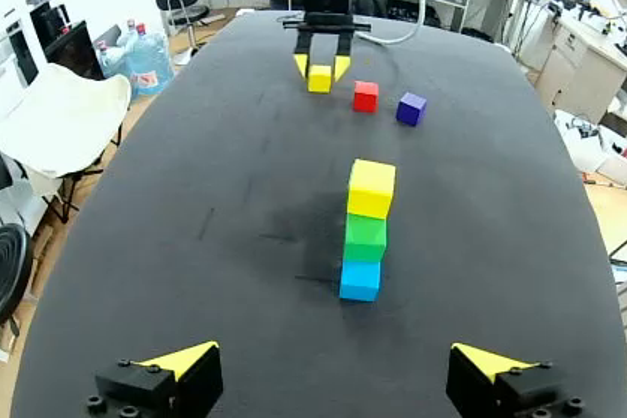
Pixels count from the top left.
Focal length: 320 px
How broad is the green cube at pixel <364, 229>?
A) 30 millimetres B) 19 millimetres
A
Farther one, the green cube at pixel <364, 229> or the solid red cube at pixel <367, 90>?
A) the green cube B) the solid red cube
B
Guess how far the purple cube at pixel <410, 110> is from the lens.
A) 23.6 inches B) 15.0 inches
B
